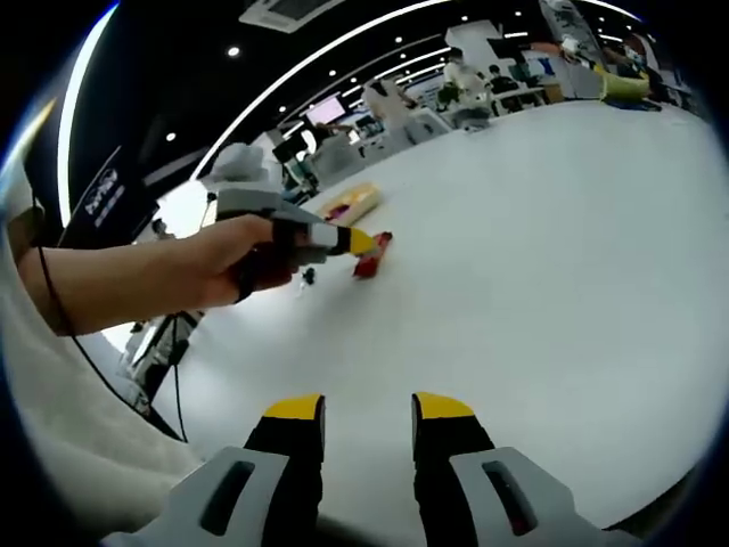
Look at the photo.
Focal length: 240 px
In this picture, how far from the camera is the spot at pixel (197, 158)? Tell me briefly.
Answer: Relative to the camera, the spot at pixel (197, 158) sits at a depth of 365.4 cm.
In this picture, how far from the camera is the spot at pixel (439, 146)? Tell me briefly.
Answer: Relative to the camera, the spot at pixel (439, 146) sits at a depth of 71.1 cm.
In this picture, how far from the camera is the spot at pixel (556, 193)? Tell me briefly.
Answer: Relative to the camera, the spot at pixel (556, 193) sits at a depth of 21.4 cm.
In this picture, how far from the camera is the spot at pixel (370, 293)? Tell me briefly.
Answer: Relative to the camera, the spot at pixel (370, 293) sits at a depth of 26.8 cm.
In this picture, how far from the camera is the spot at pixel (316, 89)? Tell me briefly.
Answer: Relative to the camera, the spot at pixel (316, 89) sits at a depth of 416.0 cm.
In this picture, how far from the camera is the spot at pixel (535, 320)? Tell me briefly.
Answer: Relative to the camera, the spot at pixel (535, 320) sits at a depth of 13.6 cm.
